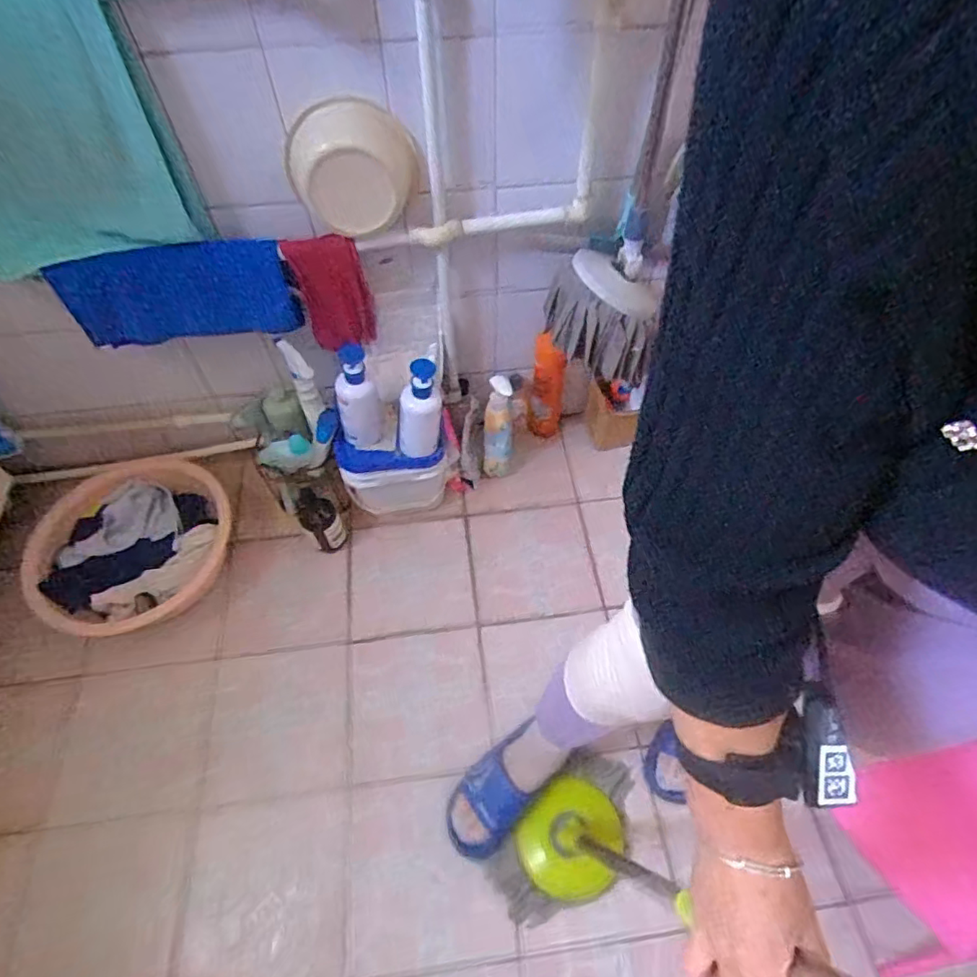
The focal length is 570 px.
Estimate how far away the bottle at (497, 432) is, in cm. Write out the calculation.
Edges: (498, 374), (497, 477)
Actual span ≈ 21.5 cm
Span in the image = √((498 − 497)² + (477 − 374)²) = 103 px
Depth = focal length × actual span ÷ span in the image = 570 × 21.5 ÷ 103 = 119.0 cm
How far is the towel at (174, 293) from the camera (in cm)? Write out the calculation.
Edges: (60, 301), (290, 280)
Actual span ≈ 39.6 cm
Span in the image = √((290 − 60)² + (301 − 280)²) = 231 px
Depth = focal length × actual span ÷ span in the image = 570 × 39.6 ÷ 231 = 97.7 cm
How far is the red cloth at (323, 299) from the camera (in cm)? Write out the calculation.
Edges: (314, 237), (350, 345)
Actual span ≈ 20.4 cm
Span in the image = √((350 − 314)² + (345 − 237)²) = 114 px
Depth = focal length × actual span ÷ span in the image = 570 × 20.4 ÷ 114 = 102.0 cm
